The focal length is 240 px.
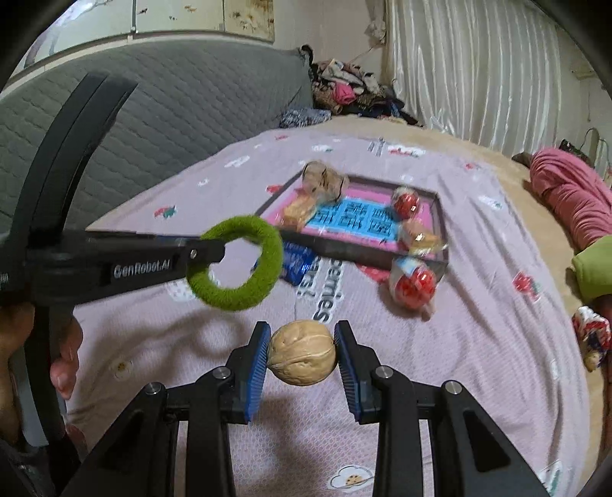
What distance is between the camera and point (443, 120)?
1.704 m

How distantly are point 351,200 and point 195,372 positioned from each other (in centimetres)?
39.0

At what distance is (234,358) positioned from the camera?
85 millimetres

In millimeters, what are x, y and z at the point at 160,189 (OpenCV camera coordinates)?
(-388, -211, 523)

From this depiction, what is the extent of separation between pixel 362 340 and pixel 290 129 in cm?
111.1

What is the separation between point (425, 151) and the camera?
28.14 inches

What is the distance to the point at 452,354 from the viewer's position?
0.194 m

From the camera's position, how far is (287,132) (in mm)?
905

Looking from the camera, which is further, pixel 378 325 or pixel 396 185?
pixel 396 185

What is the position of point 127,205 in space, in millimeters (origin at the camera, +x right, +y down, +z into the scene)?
(-484, -171, 493)

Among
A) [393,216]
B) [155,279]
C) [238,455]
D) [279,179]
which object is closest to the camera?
[155,279]

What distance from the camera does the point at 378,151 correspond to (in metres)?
0.679

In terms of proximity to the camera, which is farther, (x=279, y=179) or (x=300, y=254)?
(x=279, y=179)

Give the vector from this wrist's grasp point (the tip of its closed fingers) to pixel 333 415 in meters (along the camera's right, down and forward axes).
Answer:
(0.023, 0.085, 0.035)

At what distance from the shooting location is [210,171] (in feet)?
1.932

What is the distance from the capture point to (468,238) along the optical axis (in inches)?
13.32

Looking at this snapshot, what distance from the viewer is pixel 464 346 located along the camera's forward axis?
19.8 centimetres

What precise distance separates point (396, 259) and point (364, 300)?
6.1 centimetres

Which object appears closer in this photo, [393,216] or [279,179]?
[393,216]

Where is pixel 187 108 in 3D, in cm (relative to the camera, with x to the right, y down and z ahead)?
(-42.8, -58.8, 63.9)

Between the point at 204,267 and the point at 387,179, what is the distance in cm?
47.6

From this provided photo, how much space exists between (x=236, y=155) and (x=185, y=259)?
68.8cm

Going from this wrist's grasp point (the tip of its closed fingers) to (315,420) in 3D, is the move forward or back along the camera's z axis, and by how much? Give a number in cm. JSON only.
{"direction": "forward", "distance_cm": 3.3}

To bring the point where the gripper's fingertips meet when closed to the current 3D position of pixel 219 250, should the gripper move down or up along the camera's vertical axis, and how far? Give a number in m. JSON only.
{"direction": "up", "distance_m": 0.050}

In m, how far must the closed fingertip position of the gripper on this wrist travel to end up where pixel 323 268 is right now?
0.190

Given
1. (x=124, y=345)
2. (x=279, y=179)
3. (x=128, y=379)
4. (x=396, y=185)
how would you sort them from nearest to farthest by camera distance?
(x=128, y=379), (x=124, y=345), (x=396, y=185), (x=279, y=179)

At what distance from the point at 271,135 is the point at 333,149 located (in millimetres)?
354
